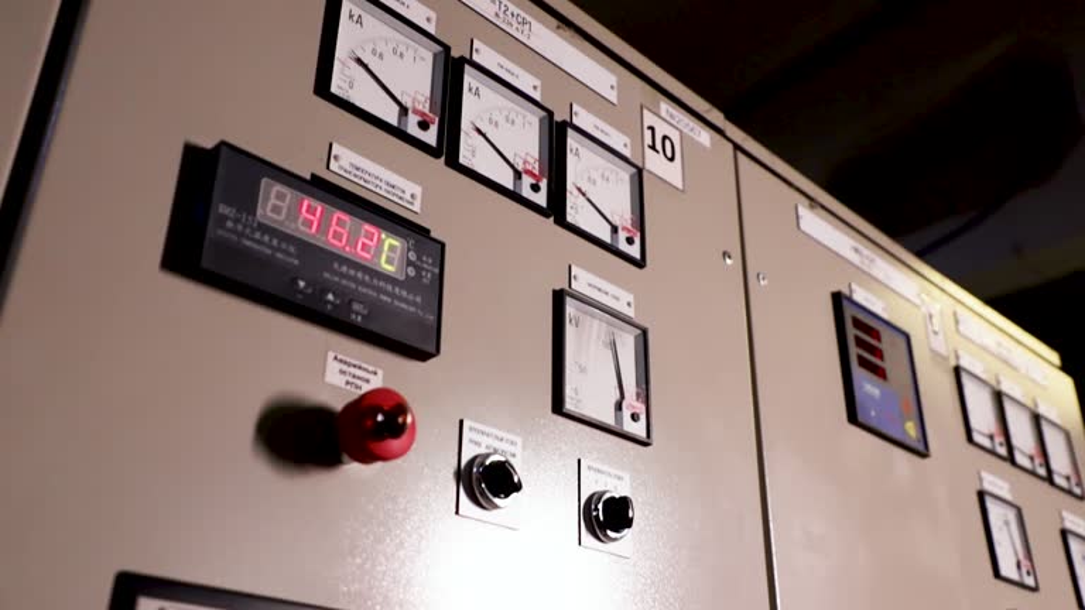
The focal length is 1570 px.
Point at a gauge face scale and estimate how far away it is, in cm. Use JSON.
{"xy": [500, 136], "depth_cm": 99.2}
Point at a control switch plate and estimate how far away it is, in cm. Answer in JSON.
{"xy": [489, 475], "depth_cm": 87.8}
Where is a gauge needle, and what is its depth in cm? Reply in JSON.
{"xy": [619, 381], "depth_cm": 99.7}
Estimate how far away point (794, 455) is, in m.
1.116
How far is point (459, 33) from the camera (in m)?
1.006
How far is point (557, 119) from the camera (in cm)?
105.8
